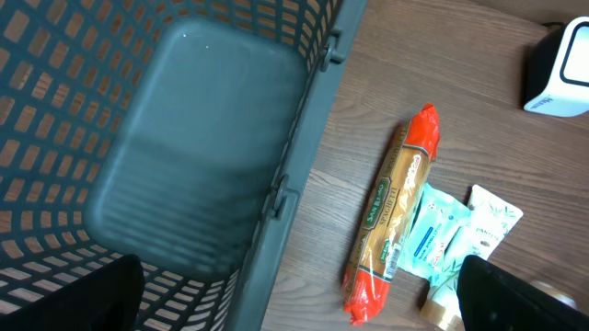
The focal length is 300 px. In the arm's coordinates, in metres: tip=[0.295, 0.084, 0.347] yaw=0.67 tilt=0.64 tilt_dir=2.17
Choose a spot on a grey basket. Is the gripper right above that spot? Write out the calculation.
Grey basket: at (168, 185)
Going straight down, the gripper lands at: (286, 248)
Error right in the picture: about -0.162 m
Error up in the picture: about 0.063 m
Picture right, in the arm's axes = (cos(yaw), sin(yaw)) = (cos(0.67), sin(0.67)) = (0.784, 0.621)
Picture up, in the arm's axes = (-sin(yaw), cos(yaw)) = (-0.621, 0.784)
Move = error right * picture right + error up * picture up = -0.162 * (0.784, 0.621) + 0.063 * (-0.621, 0.784) = (-0.166, -0.051) m
Target = tip + move = (0.295, 0.084) + (-0.166, -0.051) = (0.129, 0.033) m
Distance to move = sqrt((-0.166)^2 + (-0.051)^2) = 0.174 m
Lined up (within 0.02 m)? 0.174 >= 0.02, so no
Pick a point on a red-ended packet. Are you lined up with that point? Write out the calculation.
Red-ended packet: at (398, 188)
Going straight down, the gripper lands at: (286, 248)
Error right in the picture: about 0.157 m
Error up in the picture: about 0.061 m
Picture right, in the arm's axes = (cos(yaw), sin(yaw)) = (cos(0.67), sin(0.67)) = (0.784, 0.621)
Picture up, in the arm's axes = (-sin(yaw), cos(yaw)) = (-0.621, 0.784)
Move = error right * picture right + error up * picture up = 0.157 * (0.784, 0.621) + 0.061 * (-0.621, 0.784) = (0.085, 0.145) m
Target = tip + move = (0.295, 0.084) + (0.085, 0.145) = (0.380, 0.229) m
Distance to move = sqrt(0.085^2 + 0.145^2) = 0.168 m
Lined up (within 0.02 m)? 0.168 >= 0.02, so no
